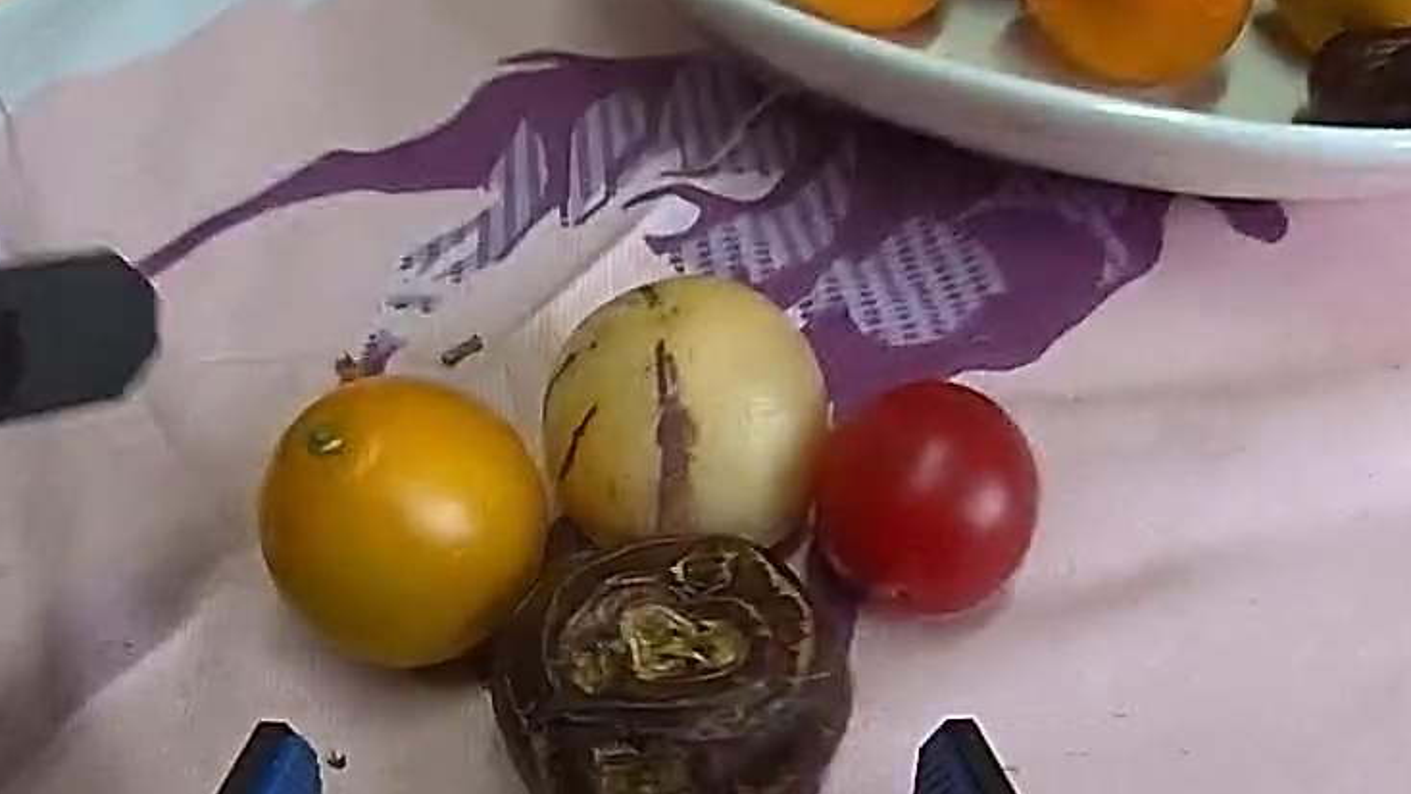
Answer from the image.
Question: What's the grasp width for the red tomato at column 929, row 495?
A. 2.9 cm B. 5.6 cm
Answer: A

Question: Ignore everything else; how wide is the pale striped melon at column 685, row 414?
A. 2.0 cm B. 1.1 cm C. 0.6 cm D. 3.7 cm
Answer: D

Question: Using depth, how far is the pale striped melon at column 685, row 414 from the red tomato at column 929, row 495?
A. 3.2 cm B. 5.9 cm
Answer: A

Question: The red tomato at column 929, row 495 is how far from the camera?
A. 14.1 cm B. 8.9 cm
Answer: A

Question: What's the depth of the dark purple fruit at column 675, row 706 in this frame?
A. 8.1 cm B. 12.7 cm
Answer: B

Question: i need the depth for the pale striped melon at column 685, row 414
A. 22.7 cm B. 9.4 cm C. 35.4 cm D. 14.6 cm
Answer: D

